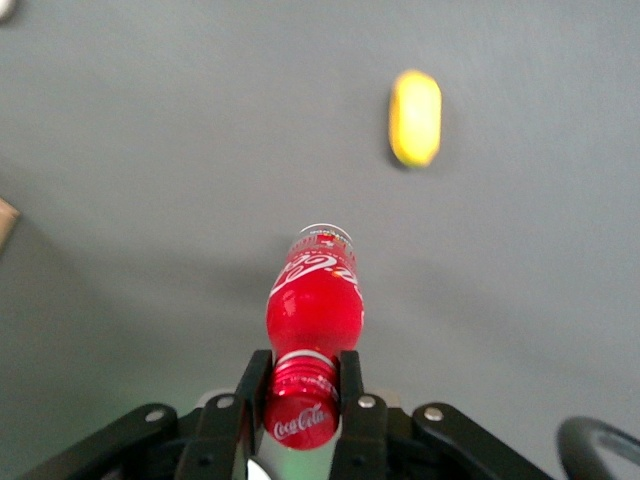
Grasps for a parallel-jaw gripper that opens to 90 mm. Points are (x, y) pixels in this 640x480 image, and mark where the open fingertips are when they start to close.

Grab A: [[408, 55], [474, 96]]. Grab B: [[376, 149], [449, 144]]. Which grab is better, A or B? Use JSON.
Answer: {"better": "B", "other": "slips"}

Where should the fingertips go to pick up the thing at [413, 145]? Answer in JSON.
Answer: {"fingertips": [[379, 120], [446, 121]]}

